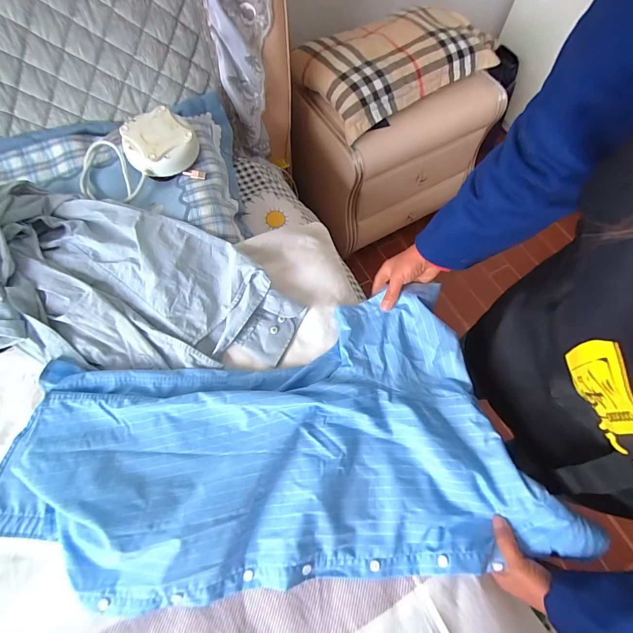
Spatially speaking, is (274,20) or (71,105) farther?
(274,20)

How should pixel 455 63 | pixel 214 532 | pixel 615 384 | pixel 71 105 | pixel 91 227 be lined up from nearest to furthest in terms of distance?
pixel 615 384, pixel 214 532, pixel 91 227, pixel 71 105, pixel 455 63

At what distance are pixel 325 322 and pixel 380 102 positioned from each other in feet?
2.09

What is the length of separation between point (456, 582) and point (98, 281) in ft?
2.06

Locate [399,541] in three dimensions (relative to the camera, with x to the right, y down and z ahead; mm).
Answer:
(103, 277, 430)

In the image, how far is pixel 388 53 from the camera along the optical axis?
0.89m

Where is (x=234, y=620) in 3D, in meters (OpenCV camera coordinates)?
(-0.095, 0.353, 0.406)

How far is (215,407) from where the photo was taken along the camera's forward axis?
1.552ft

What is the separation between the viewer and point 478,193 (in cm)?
40.2

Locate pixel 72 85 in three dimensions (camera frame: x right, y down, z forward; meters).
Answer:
(-0.418, -0.395, 0.599)

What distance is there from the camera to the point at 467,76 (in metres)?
0.96

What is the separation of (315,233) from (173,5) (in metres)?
0.45

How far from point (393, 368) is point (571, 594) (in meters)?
0.29

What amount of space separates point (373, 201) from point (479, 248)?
0.68 m

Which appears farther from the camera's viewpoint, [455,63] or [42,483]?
[455,63]

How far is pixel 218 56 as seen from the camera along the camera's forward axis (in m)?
0.68

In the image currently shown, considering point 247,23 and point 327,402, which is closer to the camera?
point 327,402

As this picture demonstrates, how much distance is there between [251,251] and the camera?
0.57 meters

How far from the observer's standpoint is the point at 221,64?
694 mm

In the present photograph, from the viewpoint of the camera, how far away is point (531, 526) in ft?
1.34

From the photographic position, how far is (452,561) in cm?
40.8

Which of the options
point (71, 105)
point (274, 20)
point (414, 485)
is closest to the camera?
point (414, 485)

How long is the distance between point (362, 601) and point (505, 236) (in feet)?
1.53
